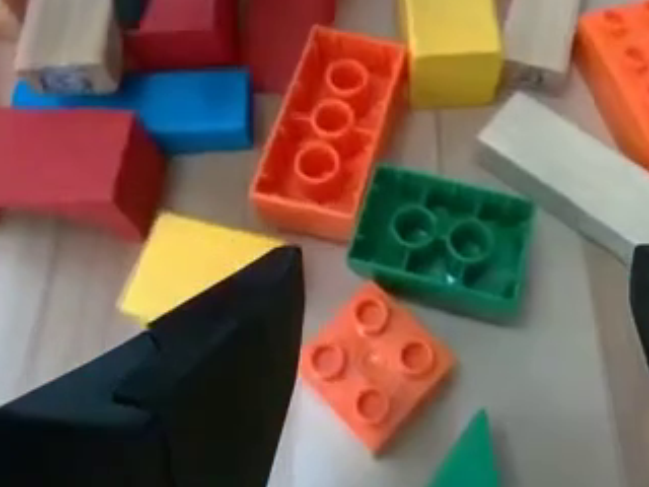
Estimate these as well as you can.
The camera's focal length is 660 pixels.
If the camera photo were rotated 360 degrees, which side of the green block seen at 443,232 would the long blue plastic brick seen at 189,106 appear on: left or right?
left
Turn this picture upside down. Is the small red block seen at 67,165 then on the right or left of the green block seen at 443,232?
right
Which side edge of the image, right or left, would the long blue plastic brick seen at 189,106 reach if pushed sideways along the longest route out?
right
